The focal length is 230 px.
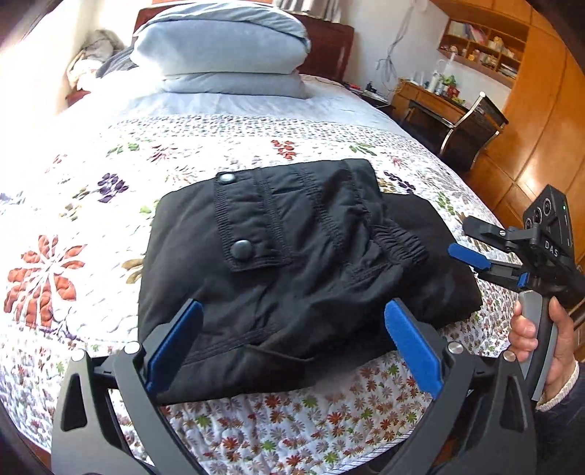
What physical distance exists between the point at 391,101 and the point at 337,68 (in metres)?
0.797

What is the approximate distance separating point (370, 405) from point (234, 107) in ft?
2.636

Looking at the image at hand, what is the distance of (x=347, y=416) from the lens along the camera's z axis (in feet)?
0.464

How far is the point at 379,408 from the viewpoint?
5.92 inches

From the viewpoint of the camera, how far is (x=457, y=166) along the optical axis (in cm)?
122.1

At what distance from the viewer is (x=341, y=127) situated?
2.142 feet

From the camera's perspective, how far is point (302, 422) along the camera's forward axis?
0.132 m

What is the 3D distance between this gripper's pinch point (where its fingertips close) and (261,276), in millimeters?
27

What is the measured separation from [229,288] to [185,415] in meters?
0.106

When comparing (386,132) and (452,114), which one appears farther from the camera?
(452,114)

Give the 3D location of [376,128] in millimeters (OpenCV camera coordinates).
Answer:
(322, -435, 748)

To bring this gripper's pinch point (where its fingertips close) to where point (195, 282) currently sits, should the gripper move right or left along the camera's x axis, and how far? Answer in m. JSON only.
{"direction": "left", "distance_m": 0.064}

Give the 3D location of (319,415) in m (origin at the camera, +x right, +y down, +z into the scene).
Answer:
(0.021, 0.140, 0.139)

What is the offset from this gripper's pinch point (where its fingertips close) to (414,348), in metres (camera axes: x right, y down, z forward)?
(0.051, 0.010, -0.055)

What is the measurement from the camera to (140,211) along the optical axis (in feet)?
0.769

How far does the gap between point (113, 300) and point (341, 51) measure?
212.6 cm

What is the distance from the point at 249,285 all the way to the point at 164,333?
0.071 meters

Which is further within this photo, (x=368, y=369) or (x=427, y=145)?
(x=427, y=145)

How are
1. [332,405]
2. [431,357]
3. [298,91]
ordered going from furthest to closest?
[298,91] → [332,405] → [431,357]

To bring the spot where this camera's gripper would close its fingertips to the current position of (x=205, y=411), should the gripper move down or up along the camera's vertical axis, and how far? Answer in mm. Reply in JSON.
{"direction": "down", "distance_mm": 90}

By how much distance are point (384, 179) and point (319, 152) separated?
6.44 inches

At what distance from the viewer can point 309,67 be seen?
56.05 inches

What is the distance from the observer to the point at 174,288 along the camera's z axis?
0.131 m

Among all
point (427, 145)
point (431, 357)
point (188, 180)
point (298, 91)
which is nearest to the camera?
point (431, 357)

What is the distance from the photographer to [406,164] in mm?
562

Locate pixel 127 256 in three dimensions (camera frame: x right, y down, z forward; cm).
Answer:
(-17.4, 1.7, 18.7)

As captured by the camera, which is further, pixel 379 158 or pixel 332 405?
pixel 379 158
